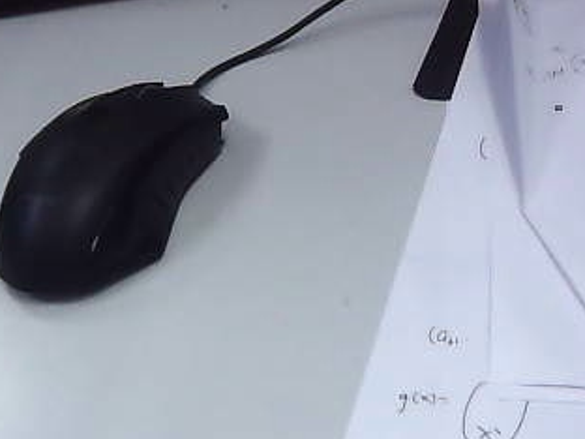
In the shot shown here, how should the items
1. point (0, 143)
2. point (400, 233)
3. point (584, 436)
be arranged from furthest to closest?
point (0, 143)
point (400, 233)
point (584, 436)

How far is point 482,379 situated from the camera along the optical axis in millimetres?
250

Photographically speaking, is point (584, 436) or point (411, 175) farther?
point (411, 175)

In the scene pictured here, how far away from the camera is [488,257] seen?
0.949 feet

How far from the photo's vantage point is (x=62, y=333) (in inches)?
11.03

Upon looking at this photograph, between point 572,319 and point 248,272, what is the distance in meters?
0.103

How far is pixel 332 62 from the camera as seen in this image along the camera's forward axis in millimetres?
401

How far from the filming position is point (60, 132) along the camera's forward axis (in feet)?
1.035

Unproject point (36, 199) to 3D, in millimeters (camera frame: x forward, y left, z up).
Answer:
(290, 88, 7)

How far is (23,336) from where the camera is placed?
28.1cm

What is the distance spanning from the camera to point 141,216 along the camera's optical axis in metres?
0.302

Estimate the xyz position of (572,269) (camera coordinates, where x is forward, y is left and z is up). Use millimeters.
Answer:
(281, -88, -16)

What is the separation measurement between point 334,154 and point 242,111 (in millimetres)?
54

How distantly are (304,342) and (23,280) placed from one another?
4.00 inches

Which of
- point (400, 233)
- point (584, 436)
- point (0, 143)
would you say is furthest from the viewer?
point (0, 143)

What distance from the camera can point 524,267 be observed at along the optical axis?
11.20 inches

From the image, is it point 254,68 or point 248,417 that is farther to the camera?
point 254,68

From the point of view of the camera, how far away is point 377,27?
42.2 centimetres

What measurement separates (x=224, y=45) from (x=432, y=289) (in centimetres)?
19.6

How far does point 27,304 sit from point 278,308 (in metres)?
0.090

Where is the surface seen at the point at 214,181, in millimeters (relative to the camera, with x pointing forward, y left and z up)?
(339, 31, 15)

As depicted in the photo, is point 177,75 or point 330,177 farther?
point 177,75

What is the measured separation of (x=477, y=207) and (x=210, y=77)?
15.0 cm
